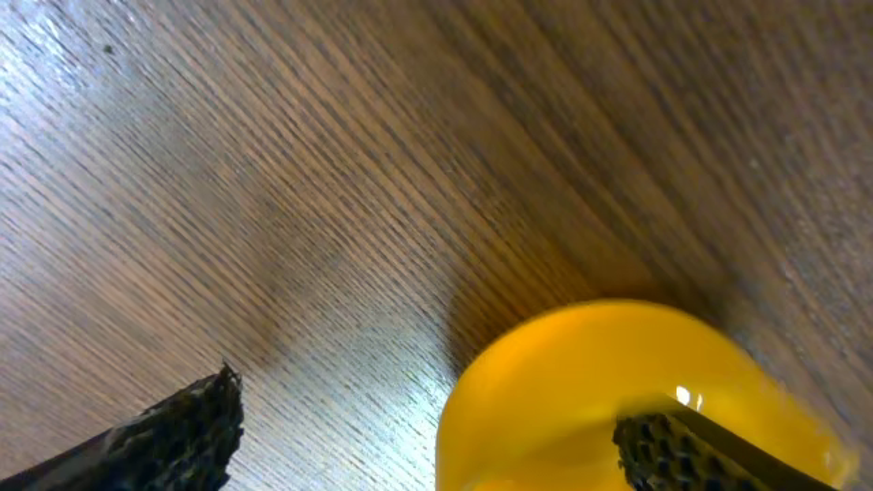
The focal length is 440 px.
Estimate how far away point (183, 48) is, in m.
0.079
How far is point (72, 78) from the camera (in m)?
0.082
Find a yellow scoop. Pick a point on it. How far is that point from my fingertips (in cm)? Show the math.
Where the fingertips would meet: pixel (432, 403), depth ≈ 9.5 cm
Yellow scoop: pixel (587, 367), depth ≈ 8.7 cm
Ahead = object depth − fingertip depth = 8.7 − 9.5 = -0.8 cm
Right of the fingertips ≈ 3.0 cm
Down from the fingertips ≈ -1.0 cm
Straight-line distance = √(ahead² + right² + down²) = √((-0.8)² + 3.0² + (-1.0)²) = 3.3 cm
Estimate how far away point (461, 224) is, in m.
0.090
